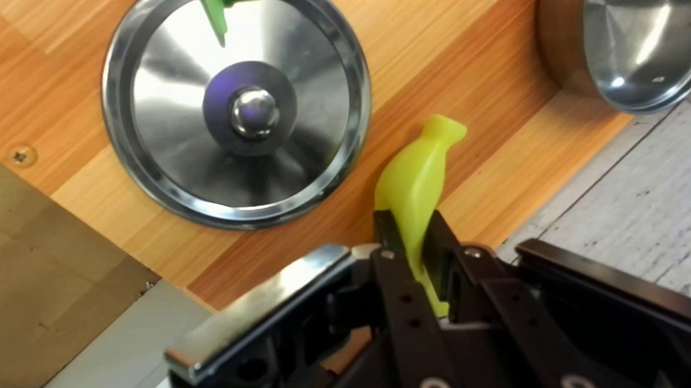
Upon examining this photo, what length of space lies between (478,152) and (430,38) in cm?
6.0

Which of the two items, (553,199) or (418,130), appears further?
(553,199)

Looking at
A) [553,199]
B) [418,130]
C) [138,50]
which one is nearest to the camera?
[138,50]

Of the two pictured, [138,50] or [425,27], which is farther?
[425,27]

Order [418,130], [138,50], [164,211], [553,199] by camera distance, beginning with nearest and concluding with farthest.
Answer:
[138,50]
[164,211]
[418,130]
[553,199]

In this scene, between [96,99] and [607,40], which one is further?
[607,40]

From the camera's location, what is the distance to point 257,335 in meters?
0.091

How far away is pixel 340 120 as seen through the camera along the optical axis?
15.9cm

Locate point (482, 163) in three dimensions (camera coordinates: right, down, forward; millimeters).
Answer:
(67, -15, 194)

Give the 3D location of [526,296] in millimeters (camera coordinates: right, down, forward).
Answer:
(45, 25, 99)

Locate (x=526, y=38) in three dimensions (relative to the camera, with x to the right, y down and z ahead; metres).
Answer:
(0.082, -0.071, 0.180)

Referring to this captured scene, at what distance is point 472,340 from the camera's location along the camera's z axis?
0.301ft

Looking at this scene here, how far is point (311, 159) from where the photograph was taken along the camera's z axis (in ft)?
0.524

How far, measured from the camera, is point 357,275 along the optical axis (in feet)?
0.386

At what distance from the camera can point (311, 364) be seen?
0.323 feet

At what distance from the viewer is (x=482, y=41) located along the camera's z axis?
0.566ft

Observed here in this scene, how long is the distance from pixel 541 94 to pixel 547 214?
6.5cm

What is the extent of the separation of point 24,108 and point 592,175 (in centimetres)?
25.1

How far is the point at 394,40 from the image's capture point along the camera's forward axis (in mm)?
159

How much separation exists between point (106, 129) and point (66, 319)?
16.6 centimetres

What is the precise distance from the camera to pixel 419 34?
0.162 metres

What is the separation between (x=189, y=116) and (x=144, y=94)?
1.6cm

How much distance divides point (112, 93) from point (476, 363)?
133mm
